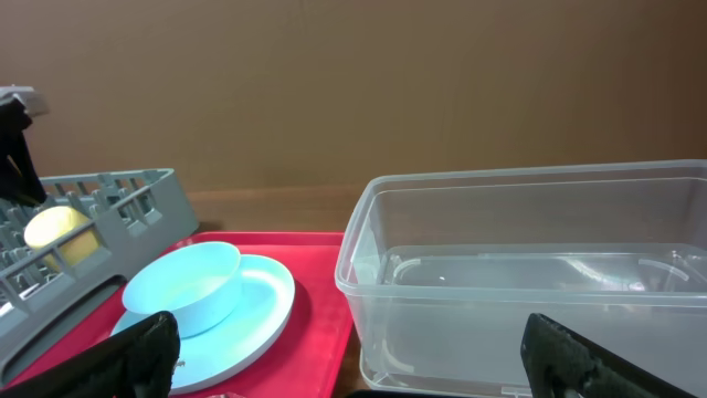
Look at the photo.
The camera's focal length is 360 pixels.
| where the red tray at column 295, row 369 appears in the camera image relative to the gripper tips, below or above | below |
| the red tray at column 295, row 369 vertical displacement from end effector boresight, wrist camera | 18.6 cm down |
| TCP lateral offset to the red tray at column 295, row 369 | 4.7 cm to the left |
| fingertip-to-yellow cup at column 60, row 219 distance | 44.7 cm |
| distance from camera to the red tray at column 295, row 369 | 30.1 cm |
